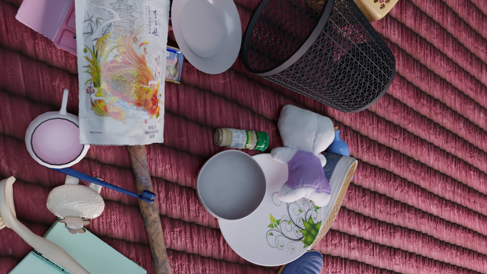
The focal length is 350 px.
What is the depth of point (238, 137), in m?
0.683
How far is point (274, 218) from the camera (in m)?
0.722
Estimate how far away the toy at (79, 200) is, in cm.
56.9
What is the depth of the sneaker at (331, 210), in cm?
79.6
